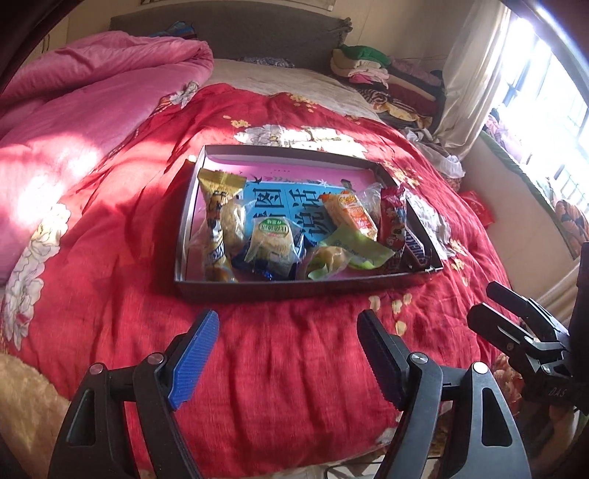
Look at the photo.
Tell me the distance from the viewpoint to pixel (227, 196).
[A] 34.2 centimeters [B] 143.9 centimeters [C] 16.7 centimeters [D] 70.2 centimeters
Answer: [C]
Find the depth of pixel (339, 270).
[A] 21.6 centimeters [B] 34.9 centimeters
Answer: [A]
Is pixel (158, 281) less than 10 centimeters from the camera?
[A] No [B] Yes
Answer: [A]
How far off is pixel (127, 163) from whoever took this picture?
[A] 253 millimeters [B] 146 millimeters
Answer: [A]
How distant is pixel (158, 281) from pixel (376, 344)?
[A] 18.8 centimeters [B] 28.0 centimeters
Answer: [A]
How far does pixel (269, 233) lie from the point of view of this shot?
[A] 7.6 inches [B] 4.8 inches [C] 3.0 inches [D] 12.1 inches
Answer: [A]
